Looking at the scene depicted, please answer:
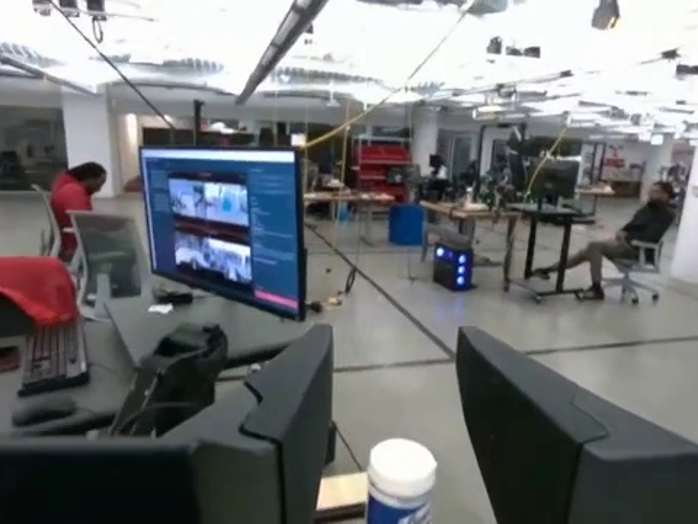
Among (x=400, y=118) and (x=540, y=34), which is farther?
(x=400, y=118)

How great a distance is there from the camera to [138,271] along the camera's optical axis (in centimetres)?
260.4

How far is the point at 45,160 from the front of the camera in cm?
544.4

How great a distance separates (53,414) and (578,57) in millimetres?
5819

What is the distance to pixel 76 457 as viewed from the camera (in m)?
0.04

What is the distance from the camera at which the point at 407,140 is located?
6.09 metres

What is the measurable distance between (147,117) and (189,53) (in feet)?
3.38

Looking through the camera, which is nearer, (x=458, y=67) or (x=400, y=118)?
(x=458, y=67)

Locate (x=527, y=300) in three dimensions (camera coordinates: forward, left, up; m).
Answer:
(5.031, -1.900, -0.410)

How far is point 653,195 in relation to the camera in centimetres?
492.6

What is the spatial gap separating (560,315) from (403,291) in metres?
1.59

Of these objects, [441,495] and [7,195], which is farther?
[7,195]

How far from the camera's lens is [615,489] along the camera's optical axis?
5.1 cm

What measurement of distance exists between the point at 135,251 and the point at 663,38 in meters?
5.22

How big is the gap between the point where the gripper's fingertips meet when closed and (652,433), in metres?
0.06

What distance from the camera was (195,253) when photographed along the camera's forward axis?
4.632ft

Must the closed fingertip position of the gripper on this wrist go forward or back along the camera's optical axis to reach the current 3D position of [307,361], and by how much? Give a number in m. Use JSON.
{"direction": "back", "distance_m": 0.024}

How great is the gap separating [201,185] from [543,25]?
457.1 centimetres

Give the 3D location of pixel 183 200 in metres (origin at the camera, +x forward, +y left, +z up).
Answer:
(1.396, 0.487, 0.183)

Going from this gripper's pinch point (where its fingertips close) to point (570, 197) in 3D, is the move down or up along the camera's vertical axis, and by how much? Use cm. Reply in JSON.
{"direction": "up", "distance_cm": 71.6}

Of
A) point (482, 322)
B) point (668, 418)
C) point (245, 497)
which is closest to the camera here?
point (245, 497)

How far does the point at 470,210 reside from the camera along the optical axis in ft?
18.52

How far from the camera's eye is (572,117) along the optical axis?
5.71 meters

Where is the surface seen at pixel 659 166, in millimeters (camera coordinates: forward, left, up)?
(5824, -3857, 1185)

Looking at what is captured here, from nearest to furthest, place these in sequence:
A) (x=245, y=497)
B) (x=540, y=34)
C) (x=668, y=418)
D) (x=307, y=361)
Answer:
(x=245, y=497) → (x=307, y=361) → (x=668, y=418) → (x=540, y=34)

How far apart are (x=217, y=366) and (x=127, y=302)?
1088 millimetres

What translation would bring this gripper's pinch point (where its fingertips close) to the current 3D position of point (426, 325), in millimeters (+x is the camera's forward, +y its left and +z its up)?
(4149, -689, -549)
